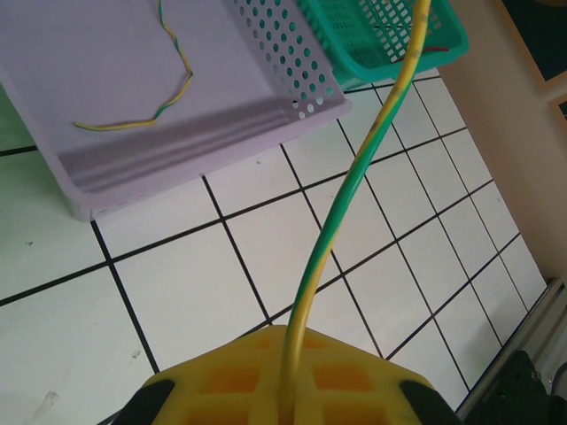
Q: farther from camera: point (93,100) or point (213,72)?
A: Point (213,72)
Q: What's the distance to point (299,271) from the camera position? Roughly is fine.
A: 344 millimeters
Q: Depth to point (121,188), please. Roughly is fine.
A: 201 millimeters
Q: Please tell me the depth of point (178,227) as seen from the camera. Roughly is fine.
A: 296 millimeters
